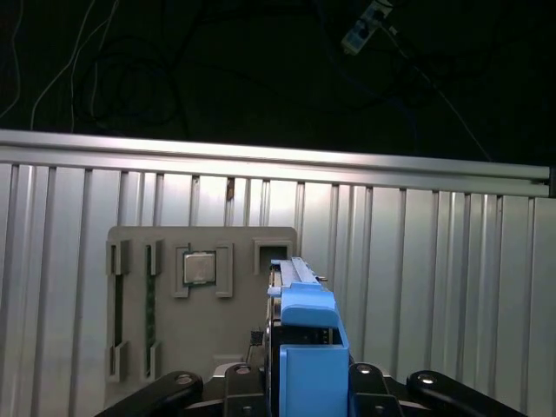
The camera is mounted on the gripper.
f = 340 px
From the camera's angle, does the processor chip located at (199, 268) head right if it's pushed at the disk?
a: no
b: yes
b: yes
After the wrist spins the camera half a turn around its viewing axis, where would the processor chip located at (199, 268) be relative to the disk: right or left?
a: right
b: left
a: right
